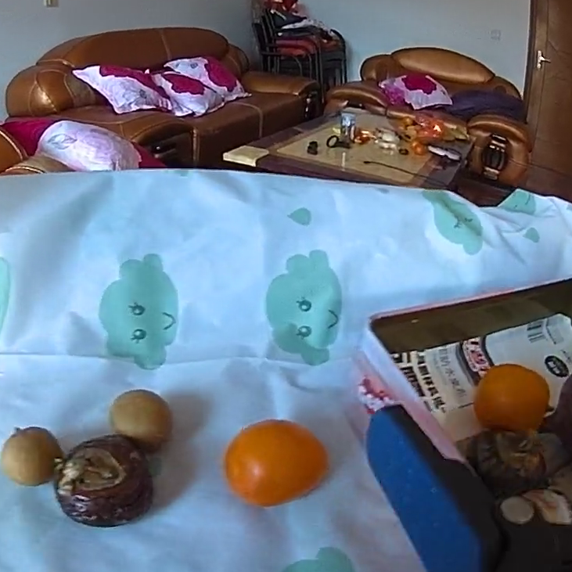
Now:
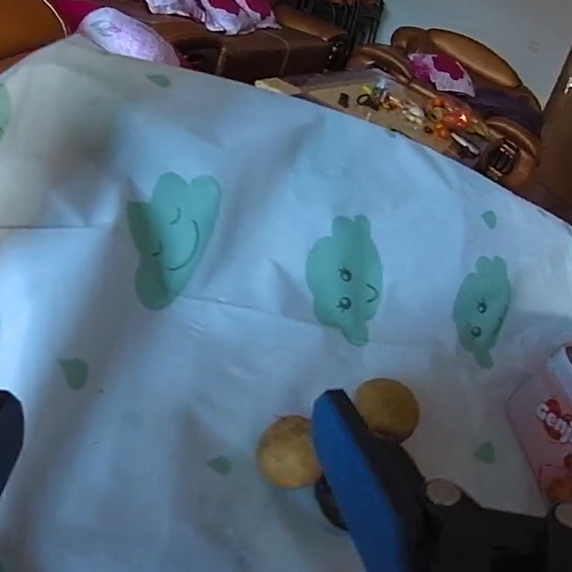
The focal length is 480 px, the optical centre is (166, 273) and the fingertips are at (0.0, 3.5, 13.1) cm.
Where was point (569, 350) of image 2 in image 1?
[379, 323]
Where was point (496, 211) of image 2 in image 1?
[310, 206]
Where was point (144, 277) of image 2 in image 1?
out of view
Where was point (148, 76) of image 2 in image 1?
out of view
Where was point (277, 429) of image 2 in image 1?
[11, 438]
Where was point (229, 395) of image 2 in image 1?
[8, 420]
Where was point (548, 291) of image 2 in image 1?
[398, 267]
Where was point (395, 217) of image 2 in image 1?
[187, 246]
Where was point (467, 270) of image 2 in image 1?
[274, 273]
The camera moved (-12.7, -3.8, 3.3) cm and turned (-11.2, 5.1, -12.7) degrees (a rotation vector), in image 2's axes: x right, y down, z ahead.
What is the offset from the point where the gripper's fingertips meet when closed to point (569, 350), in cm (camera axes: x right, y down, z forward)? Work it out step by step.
Same point in image 1: (379, 323)
Lens distortion: too large to triangulate
Depth by eye ≈ 17.3 cm
Right of the camera ≈ 20.0 cm
Down from the camera ≈ 3.9 cm
From the fingertips = (right, down, depth) - fingertips = (20.0, 3.9, 17.3) - (0.0, 3.5, 13.1) = (20.0, 0.4, 4.2) cm
Between the fingers? no
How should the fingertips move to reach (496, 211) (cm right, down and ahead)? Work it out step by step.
Same point in image 1: (310, 206)
Lens distortion: too large to triangulate
Depth by eye ≈ 24.2 cm
Right of the camera ≈ 20.3 cm
Down from the camera ≈ -3.8 cm
From the fingertips = (right, down, depth) - fingertips = (20.3, -3.8, 24.2) - (0.0, 3.5, 13.1) = (20.3, -7.3, 11.1) cm
Between the fingers? no
